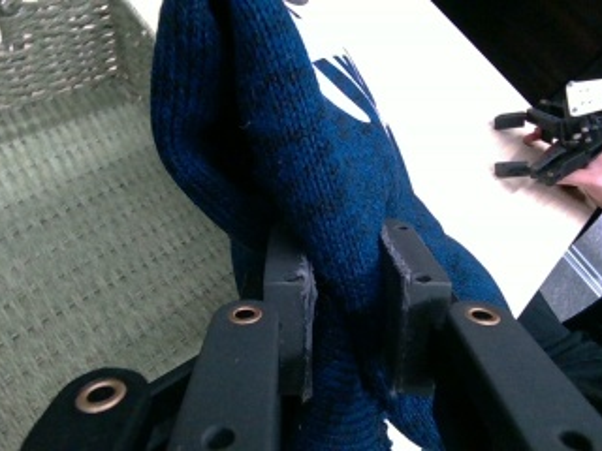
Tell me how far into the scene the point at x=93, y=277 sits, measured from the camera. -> It's roughly 0.331 metres from the lens.
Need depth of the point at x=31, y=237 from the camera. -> I'd say 0.328 metres.
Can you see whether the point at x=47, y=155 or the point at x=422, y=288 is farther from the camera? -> That's the point at x=47, y=155.
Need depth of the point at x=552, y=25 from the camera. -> 1.282 metres.
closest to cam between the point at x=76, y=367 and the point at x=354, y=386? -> The point at x=354, y=386, by the look of it.
